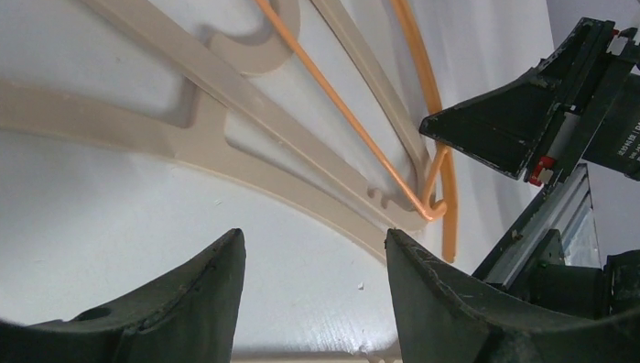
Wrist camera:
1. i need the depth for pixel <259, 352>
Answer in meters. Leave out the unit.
0.198
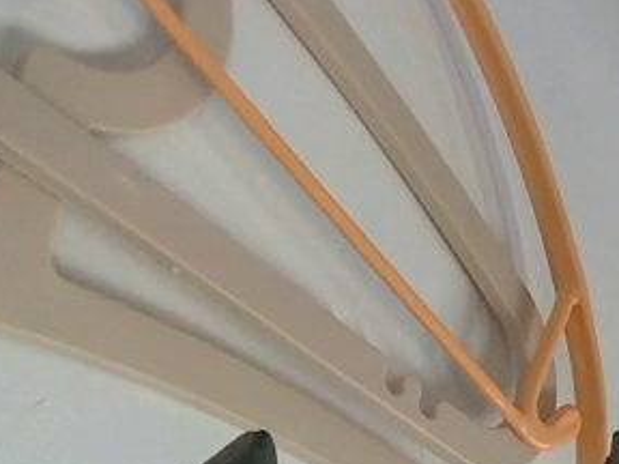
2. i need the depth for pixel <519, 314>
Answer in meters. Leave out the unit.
0.314
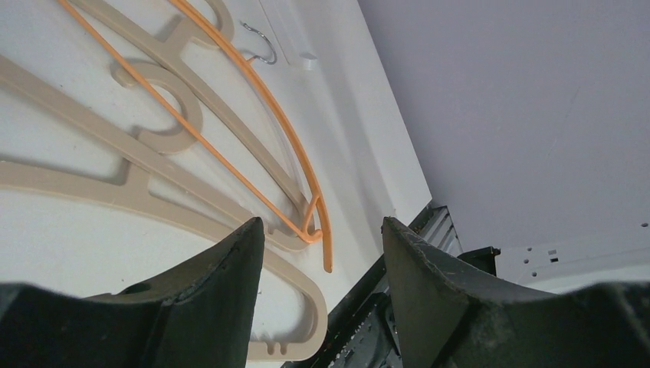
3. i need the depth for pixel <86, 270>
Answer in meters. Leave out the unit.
0.207
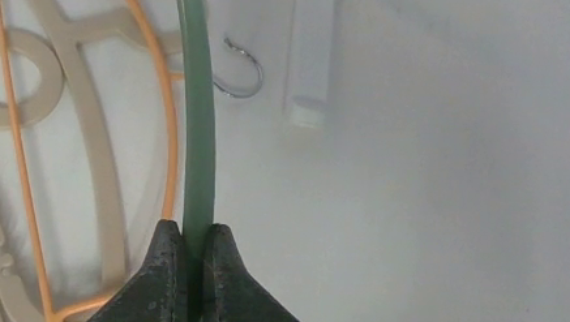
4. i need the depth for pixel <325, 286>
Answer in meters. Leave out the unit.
0.418
